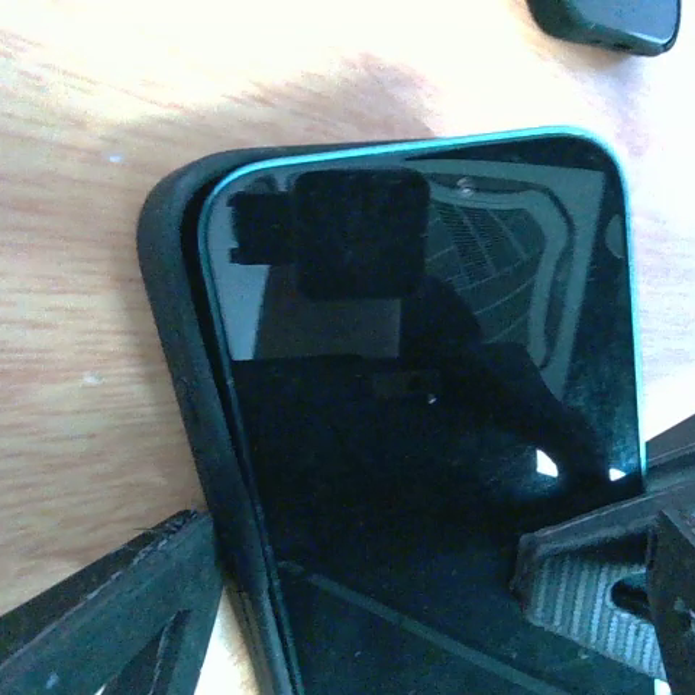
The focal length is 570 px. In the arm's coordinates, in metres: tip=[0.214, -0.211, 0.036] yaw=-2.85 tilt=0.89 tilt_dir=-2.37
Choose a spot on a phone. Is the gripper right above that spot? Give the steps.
Phone: pixel (403, 369)
Spot straight below the gripper: (431, 543)
Gap right in the image ≈ -0.005 m
Gap up in the image ≈ 0.031 m
Image right, in the arm's axes = (cos(yaw), sin(yaw)) = (cos(-2.85), sin(-2.85)) = (-0.958, -0.287)
Image up, in the arm's axes = (-sin(yaw), cos(yaw)) = (0.287, -0.958)
Move = gap right × image right + gap up × image up = -0.005 × (-0.958, -0.287) + 0.031 × (0.287, -0.958) = (0.014, -0.028) m
Target = tip + move = (0.214, -0.211) + (0.014, -0.028) = (0.228, -0.239) m
Length of the move = √(0.014² + (-0.028)²) = 0.031 m
Lined up (within 0.02 m)? 0.031 ≥ 0.02, so no
